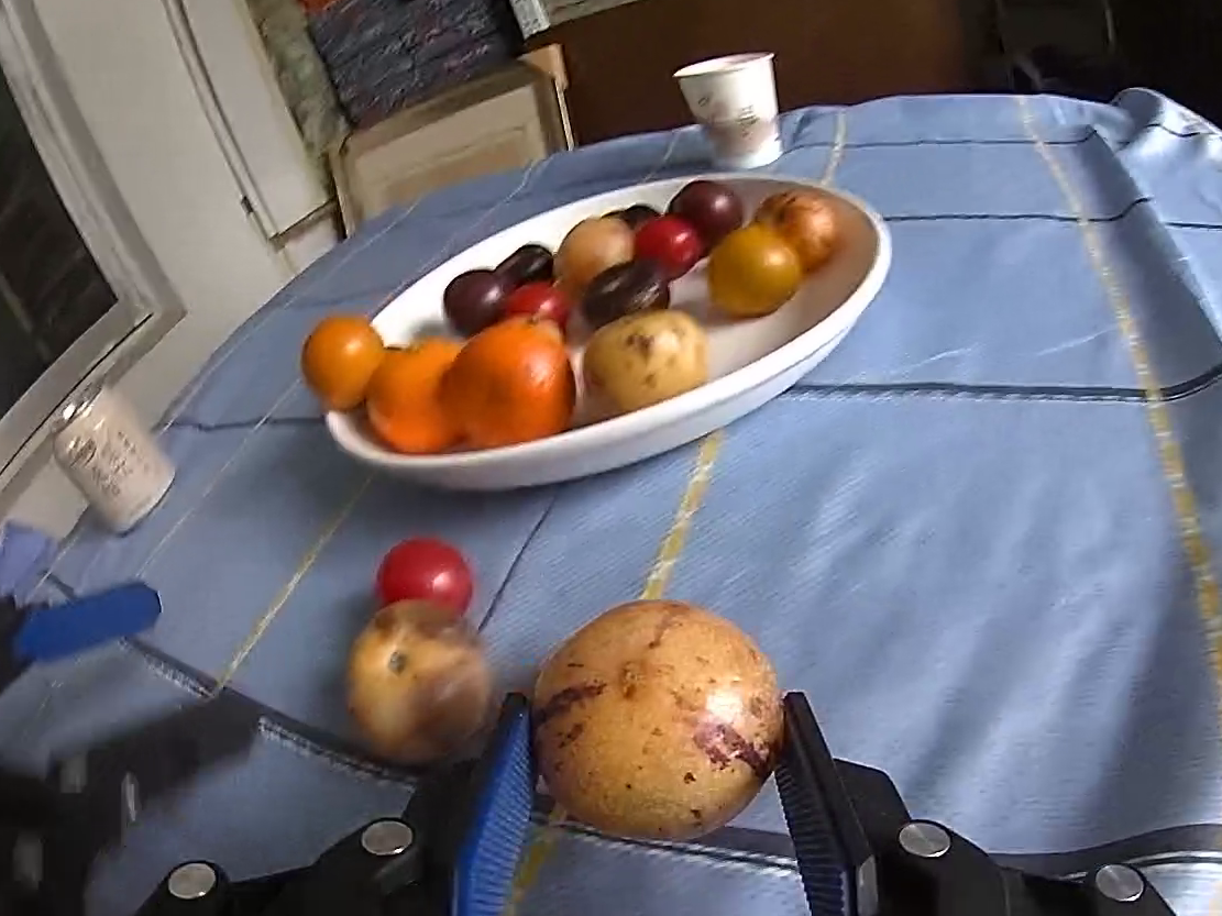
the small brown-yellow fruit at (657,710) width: 0.041m
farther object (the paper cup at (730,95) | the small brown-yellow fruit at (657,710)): The paper cup
